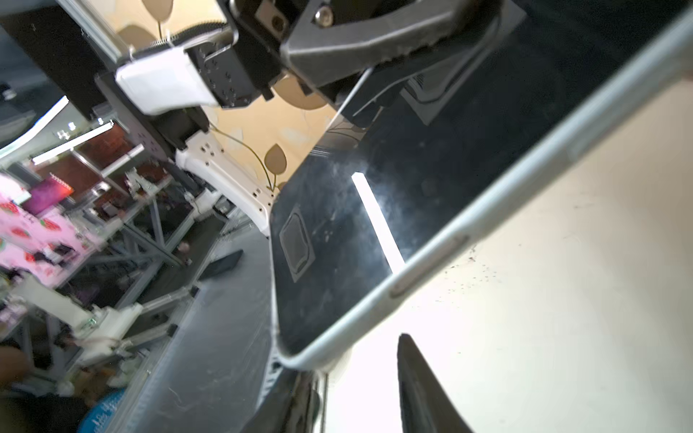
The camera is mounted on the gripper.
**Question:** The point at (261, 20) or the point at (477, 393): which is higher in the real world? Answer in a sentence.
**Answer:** The point at (261, 20) is higher.

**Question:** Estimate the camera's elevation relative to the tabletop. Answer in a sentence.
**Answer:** The camera is at 35.0 centimeters.

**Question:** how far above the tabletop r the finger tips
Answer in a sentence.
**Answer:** The drop is 26.4 centimeters.

